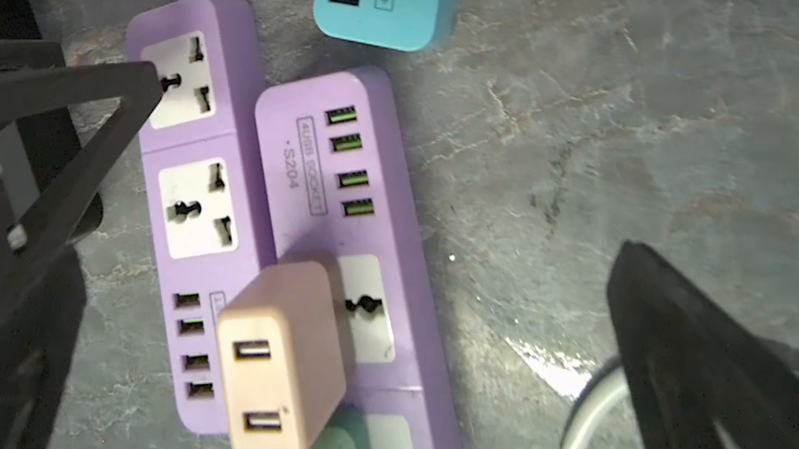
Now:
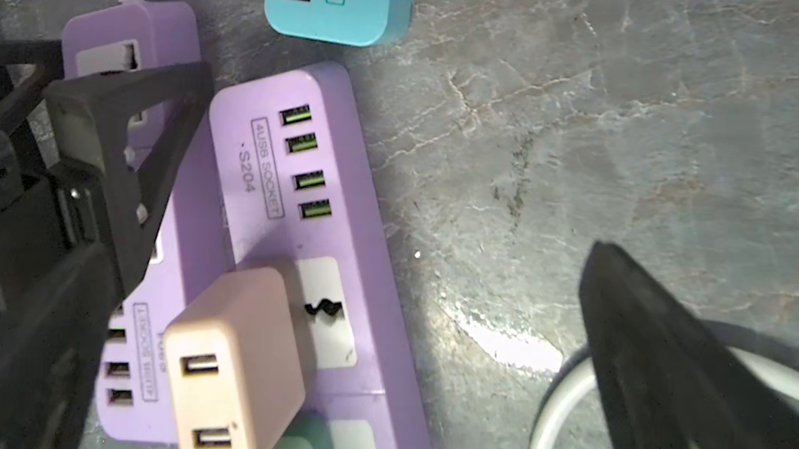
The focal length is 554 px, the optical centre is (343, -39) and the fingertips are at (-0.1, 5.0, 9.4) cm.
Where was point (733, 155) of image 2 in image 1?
[770, 172]
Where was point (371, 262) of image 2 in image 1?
[410, 262]
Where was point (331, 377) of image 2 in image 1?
[369, 372]
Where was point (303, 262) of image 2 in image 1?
[344, 259]
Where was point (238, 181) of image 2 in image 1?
[282, 177]
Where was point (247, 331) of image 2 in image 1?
[298, 319]
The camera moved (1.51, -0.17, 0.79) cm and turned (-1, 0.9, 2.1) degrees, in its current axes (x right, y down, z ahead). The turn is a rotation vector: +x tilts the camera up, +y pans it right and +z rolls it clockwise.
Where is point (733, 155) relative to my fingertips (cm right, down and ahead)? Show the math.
Match in image 1: (770, 172)
Lens distortion: small
With the camera's turn undone = (770, 172) rotated by (1, -0.9, -2.1) degrees = (761, 143)
Disparity in x = 761 - 733 = 28 px
Pixels from centre = 761 - 343 = 418 px
Depth = (focal length × move right - pixels from centre × move ahead) / disparity = (554 × 1.51 - 418 × 0.79) / 28 = (836.54 - 330.22) / 28 = 506.32 / 28 = 18.1 cm
Right of the camera ≈ 12.7 cm
Down from the camera ≈ 6.0 cm
From the fingertips = (right, down, depth) - fingertips = (12.7, 6.0, 18.1) - (-0.1, 5.0, 9.4) = (12.8, 1.0, 8.7) cm
Between the fingers? no
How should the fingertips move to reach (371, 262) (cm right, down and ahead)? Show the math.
Match in image 1: (410, 262)
Lens distortion: small
With the camera's turn undone = (410, 262) rotated by (1, -0.9, -2.1) degrees = (411, 247)
Disparity in x = 411 - 371 = 40 px
Pixels from centre = 411 - 343 = 68 px
Depth = (focal length × move right - pixels from centre × move ahead) / disparity = (554 × 1.51 - 68 × 0.79) / 40 = (836.54 - 53.72) / 40 = 782.82 / 40 = 19.6 cm
Right of the camera ≈ 1.0 cm
Down from the camera ≈ 10.0 cm
From the fingertips = (right, down, depth) - fingertips = (1.0, 10.0, 19.6) - (-0.1, 5.0, 9.4) = (1.1, 5.0, 10.2) cm
Between the fingers? no
